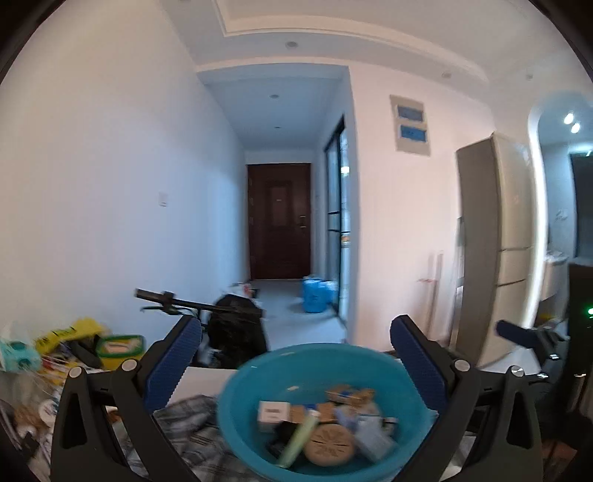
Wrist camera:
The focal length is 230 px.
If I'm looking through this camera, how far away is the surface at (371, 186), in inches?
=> 59.1 in
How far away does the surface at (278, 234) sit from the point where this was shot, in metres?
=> 4.250 m
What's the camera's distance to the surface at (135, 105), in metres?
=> 0.753 m
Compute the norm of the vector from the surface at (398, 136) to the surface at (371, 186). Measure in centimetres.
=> 48.5 cm
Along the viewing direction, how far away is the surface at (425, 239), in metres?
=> 1.552 m
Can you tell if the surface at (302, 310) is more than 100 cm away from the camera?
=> yes
